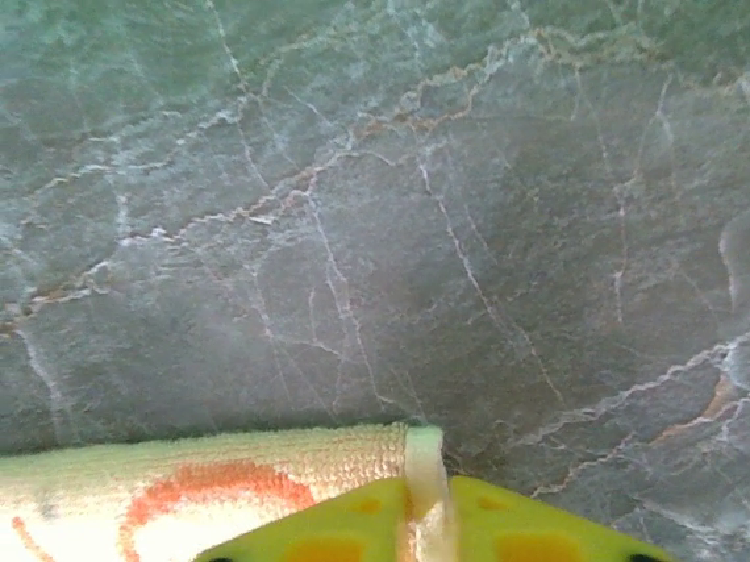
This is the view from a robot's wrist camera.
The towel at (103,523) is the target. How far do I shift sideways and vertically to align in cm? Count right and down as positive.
(-6.6, 1.2)
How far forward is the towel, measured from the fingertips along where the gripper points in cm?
0.6
